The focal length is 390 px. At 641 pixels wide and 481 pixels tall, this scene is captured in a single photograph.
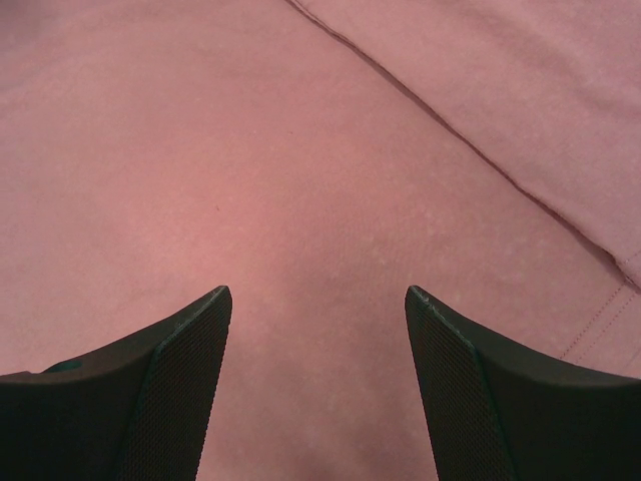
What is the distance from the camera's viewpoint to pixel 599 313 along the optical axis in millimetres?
174

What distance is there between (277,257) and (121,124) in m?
0.13

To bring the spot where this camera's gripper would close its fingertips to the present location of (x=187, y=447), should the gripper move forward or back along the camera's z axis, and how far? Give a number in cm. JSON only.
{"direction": "back", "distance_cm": 4.6}

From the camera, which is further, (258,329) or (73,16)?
(73,16)

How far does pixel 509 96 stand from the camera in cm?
19.5

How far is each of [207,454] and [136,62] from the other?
0.753 feet

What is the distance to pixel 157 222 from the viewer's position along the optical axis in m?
0.22

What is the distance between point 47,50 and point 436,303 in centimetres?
29.1

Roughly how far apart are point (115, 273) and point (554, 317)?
0.23 meters

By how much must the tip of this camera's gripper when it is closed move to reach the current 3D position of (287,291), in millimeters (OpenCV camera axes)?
(-15, 5, 53)

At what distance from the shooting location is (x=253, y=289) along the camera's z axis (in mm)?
206

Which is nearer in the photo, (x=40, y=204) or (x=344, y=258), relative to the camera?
(x=344, y=258)

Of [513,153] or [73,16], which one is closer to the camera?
[513,153]

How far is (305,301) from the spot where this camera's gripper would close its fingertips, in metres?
0.05

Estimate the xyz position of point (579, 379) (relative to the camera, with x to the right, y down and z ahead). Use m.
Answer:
(0.043, 0.022, 0.064)

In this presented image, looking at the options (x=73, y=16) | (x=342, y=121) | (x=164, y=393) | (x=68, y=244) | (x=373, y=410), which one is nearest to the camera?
(x=164, y=393)

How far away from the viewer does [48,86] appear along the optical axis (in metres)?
0.25

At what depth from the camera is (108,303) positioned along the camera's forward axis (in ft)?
0.72

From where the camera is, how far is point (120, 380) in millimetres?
69

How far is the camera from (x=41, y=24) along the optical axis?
0.26 m

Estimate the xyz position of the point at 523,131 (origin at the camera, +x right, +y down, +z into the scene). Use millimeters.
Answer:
(99, -55, 191)

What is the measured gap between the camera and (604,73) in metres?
0.19

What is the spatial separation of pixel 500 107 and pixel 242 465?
21.9 centimetres

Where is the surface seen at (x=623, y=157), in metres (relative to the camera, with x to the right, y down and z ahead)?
(0.141, -0.041, 0.181)

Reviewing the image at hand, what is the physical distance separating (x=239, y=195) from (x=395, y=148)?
0.283ft

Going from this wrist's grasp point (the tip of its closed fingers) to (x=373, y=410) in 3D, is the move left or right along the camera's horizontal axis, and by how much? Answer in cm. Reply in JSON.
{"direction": "right", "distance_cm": 2.6}

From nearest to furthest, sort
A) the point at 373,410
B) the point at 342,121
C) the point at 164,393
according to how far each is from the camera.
the point at 164,393 → the point at 373,410 → the point at 342,121
